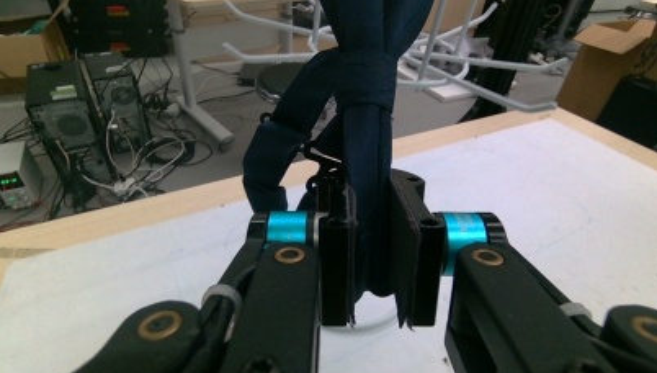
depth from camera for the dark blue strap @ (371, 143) approx. 8.8 centimetres
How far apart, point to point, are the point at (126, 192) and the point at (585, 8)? approx. 419.1 centimetres
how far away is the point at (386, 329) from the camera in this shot approx. 29.3 centimetres
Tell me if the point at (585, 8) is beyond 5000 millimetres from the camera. no
